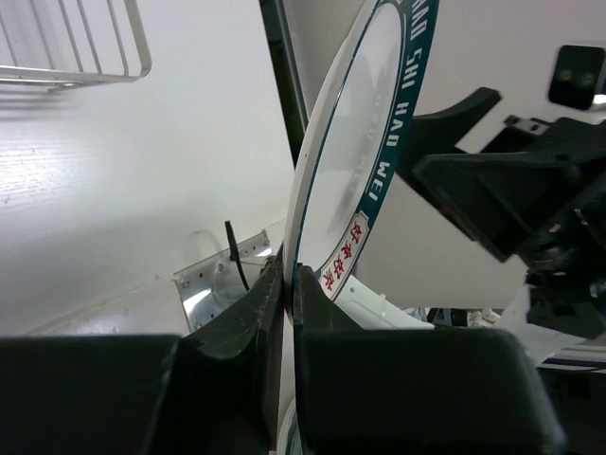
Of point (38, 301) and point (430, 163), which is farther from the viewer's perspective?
point (38, 301)

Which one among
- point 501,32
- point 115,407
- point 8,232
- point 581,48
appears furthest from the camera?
point 501,32

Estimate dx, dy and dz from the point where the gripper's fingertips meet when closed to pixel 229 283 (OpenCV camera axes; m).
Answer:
(-0.102, 0.060, 0.373)

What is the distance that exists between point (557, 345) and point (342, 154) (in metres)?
0.332

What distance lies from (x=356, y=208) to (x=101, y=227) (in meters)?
0.296

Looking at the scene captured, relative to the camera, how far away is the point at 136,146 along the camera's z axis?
446 millimetres

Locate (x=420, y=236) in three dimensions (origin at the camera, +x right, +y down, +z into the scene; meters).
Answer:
(0.272, 0.020, 0.882)

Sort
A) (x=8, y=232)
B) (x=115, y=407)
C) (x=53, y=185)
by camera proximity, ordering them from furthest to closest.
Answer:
(x=53, y=185) → (x=8, y=232) → (x=115, y=407)

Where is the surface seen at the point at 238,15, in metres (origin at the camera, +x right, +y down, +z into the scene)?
(-0.119, -0.368, 0.639)

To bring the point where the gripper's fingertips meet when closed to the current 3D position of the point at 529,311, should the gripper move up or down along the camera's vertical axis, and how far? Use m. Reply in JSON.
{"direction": "down", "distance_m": 0.064}

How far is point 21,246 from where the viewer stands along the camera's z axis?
1.091ft

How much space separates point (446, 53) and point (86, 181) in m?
0.694

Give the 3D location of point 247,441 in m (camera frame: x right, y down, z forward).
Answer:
(-0.011, 0.040, 0.069)

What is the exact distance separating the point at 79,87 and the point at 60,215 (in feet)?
0.456

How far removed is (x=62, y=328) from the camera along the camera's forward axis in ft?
1.161

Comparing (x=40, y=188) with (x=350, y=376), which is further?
(x=40, y=188)

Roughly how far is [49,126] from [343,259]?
329mm

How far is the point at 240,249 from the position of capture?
58.0 cm

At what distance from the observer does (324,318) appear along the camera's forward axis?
0.090m

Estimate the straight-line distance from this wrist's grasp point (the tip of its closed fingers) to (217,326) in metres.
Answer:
0.065

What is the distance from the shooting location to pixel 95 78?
12.32 inches

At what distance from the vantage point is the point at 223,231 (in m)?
0.561

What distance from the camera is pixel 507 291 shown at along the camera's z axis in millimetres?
845

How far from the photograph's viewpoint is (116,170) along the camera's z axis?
16.56 inches

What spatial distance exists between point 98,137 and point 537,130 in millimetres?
418

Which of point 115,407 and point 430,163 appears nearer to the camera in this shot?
point 115,407

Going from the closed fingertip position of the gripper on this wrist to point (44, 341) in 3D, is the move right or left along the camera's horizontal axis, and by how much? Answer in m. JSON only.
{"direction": "left", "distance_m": 0.017}
